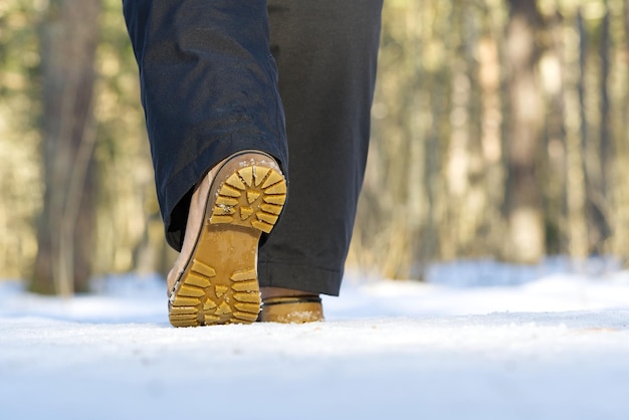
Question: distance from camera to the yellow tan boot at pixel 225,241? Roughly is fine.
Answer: 1.7 meters

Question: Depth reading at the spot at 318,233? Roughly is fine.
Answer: 2.0 meters

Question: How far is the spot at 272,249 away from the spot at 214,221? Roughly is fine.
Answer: 0.3 meters

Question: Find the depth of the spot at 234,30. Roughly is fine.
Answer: 1.8 meters

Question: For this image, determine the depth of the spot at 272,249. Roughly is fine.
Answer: 2.0 meters

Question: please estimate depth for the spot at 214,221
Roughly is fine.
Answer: 1.7 meters

